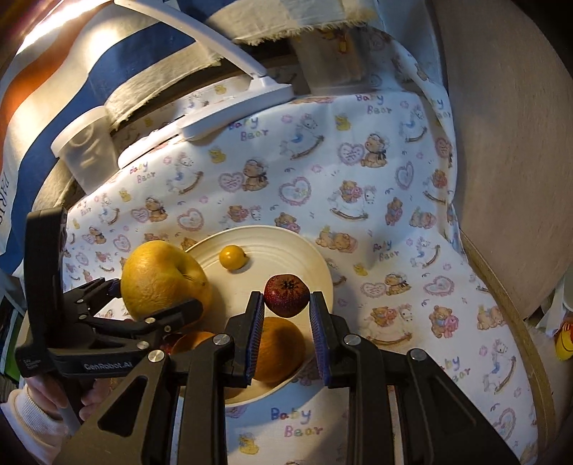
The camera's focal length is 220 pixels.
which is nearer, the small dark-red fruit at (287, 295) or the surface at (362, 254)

Pretty sure it's the small dark-red fruit at (287, 295).

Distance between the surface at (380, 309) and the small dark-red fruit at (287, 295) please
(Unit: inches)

Roughly 4.4 inches in a straight line.

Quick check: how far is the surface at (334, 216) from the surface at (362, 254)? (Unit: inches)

Straight line: 2.1 inches.

